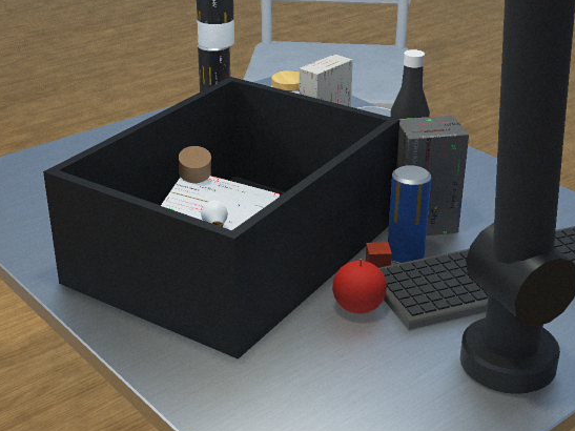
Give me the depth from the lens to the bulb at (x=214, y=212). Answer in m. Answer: 1.2
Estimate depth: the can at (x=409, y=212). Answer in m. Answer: 1.3
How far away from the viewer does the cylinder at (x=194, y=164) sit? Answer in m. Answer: 1.3
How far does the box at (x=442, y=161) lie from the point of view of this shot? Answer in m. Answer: 1.3
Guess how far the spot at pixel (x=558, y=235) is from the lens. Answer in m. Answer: 1.4
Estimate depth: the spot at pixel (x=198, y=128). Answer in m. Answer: 1.4
